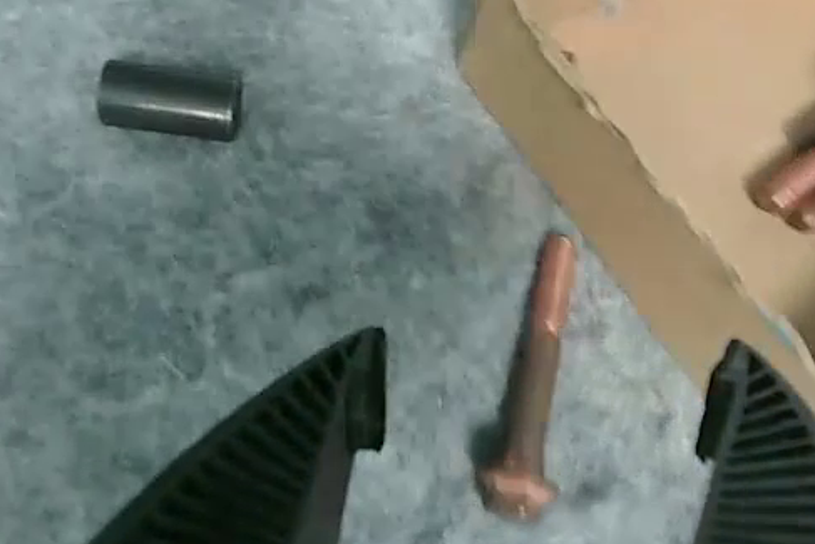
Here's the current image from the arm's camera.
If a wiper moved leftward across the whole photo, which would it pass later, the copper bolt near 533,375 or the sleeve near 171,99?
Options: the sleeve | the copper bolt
the sleeve

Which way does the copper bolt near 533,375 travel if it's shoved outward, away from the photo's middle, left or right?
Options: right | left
right

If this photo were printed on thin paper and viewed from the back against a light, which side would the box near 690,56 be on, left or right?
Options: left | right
left

